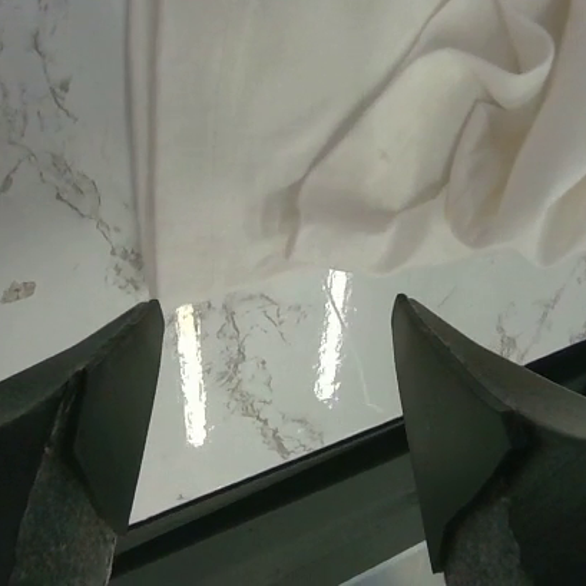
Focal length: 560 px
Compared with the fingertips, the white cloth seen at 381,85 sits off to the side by thirty-seven millimetres right.
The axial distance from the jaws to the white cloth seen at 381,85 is eighty-five millimetres.
